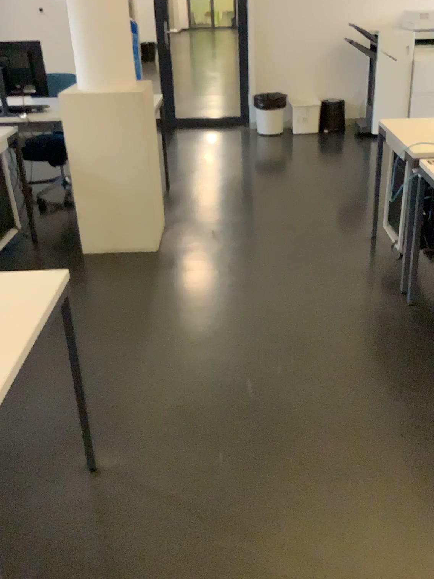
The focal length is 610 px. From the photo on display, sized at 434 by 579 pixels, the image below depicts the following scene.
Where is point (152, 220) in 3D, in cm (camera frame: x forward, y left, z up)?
(373, 39, 42)

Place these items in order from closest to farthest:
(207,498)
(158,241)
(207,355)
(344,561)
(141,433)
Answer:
1. (344,561)
2. (207,498)
3. (141,433)
4. (207,355)
5. (158,241)

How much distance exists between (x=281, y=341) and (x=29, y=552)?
1.37 meters

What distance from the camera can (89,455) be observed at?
2.15m

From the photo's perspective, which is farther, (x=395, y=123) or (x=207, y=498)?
(x=395, y=123)

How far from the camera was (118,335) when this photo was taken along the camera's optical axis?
2.88m

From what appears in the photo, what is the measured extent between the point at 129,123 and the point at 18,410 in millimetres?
1772

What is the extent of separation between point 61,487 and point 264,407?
0.78 metres

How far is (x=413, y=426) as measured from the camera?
2199 mm

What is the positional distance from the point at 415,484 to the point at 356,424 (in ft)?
1.08

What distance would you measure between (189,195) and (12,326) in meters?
3.37

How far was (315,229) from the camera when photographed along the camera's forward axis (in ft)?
13.1

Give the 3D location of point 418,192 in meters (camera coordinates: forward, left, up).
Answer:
(2.76, -0.92, 0.44)

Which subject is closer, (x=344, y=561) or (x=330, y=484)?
(x=344, y=561)

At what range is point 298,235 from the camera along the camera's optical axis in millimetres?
3922

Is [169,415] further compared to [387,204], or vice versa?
[387,204]

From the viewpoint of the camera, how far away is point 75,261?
3.70 meters

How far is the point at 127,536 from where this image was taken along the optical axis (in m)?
1.84

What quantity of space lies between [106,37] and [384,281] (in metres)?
2.01

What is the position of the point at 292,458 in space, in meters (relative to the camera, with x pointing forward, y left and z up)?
(2.09, -0.26, -0.57)

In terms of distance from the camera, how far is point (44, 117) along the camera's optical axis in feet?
13.9

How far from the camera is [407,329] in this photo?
2806 millimetres

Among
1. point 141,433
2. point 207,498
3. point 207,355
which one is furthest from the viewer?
point 207,355
